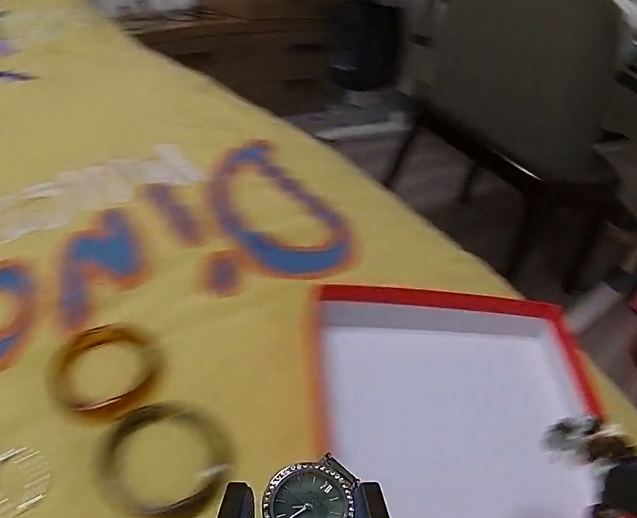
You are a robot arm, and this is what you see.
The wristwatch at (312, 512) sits 10.7 centimetres from the camera.
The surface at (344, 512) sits 10.7 centimetres from the camera.
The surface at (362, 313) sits 34.3 centimetres from the camera.
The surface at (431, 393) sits 31.8 centimetres from the camera.
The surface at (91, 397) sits 27.1 centimetres from the camera.
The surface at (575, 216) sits 135.0 centimetres from the camera.
